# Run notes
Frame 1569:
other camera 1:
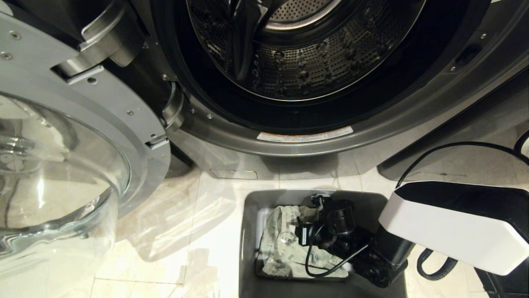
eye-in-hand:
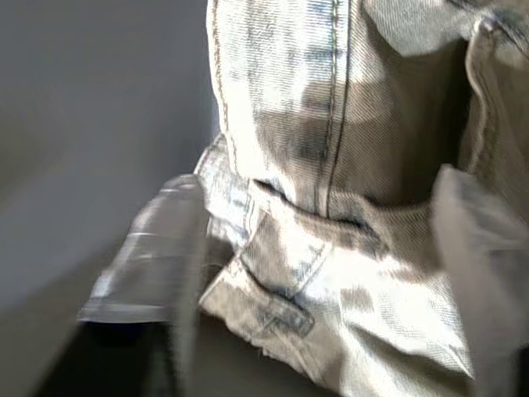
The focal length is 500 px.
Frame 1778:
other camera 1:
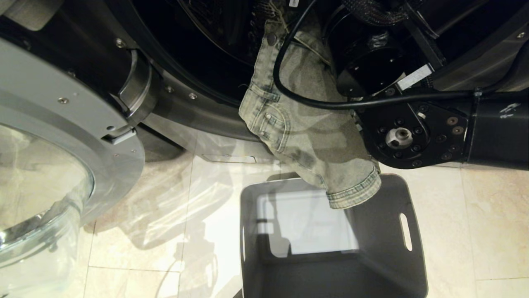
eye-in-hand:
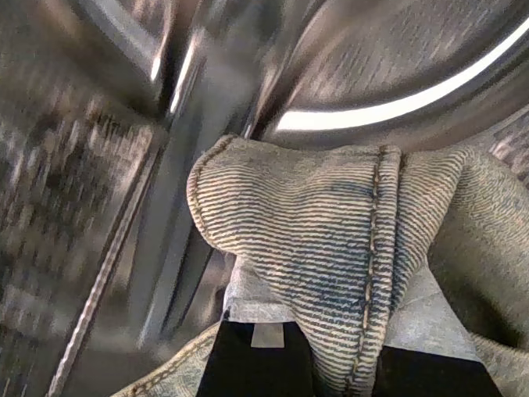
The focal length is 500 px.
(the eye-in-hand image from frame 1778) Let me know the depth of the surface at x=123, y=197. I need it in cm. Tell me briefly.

Roughly 43.0cm from the viewpoint.

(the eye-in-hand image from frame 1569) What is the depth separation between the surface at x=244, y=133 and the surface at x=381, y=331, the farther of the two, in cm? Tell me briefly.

Close to 10.1cm.

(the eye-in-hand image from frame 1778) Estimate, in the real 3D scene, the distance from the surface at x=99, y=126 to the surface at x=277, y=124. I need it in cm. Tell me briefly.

About 19.0cm.

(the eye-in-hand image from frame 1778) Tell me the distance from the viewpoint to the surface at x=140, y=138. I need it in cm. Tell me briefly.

Looks like 49.8cm.

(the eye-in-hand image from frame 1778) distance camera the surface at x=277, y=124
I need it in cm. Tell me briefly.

Estimated at 56.1cm.

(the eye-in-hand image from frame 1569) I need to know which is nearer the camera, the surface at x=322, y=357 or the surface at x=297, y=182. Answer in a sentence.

The surface at x=297, y=182 is the nearer one.

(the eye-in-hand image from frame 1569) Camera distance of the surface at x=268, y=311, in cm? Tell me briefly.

Close to 28.8cm.

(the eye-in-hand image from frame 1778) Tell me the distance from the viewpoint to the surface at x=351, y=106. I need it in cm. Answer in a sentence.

The surface at x=351, y=106 sits about 55.5cm away.

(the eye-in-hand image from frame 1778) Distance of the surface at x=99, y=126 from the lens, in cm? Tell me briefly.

Approximately 47.3cm.

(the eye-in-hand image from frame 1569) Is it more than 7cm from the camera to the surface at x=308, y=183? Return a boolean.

True

